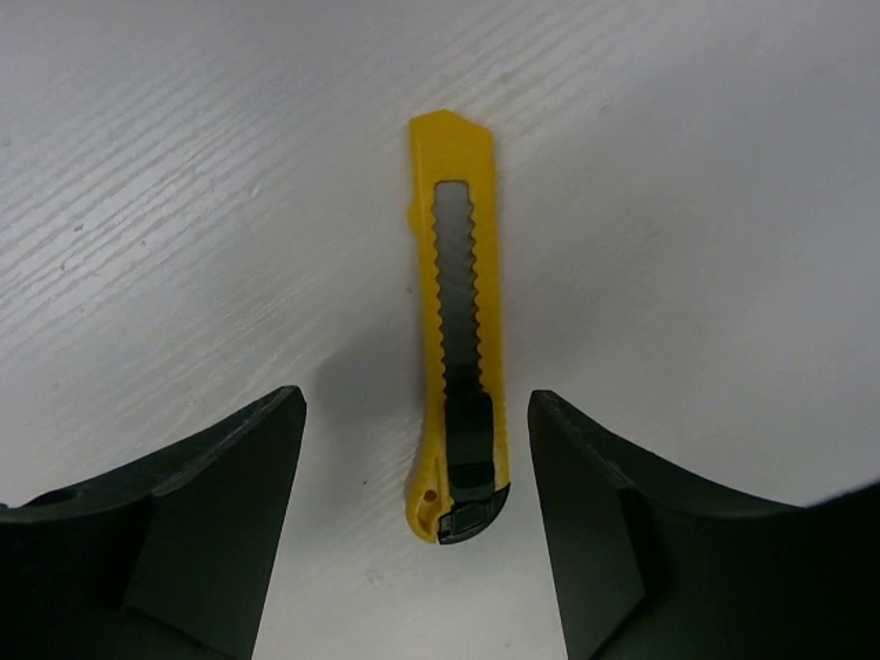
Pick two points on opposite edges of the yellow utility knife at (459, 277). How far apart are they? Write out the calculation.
Actual size ≈ 12.5 cm
Edges: (458, 541), (461, 117)
Size in pixels = √((461 − 458)² + (541 − 117)²) = 424 px
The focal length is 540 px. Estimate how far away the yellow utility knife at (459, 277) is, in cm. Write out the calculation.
Depth = focal length × actual size ÷ size in pixels = 540 × 12.5 ÷ 424 = 15.9 cm
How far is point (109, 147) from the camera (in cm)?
13.8
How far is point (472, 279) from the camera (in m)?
0.153
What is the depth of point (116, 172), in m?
0.140
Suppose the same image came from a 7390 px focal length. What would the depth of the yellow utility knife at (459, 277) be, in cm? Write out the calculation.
Depth = focal length × actual size ÷ size in pixels = 7390 × 12.5 ÷ 424 = 217.9 cm
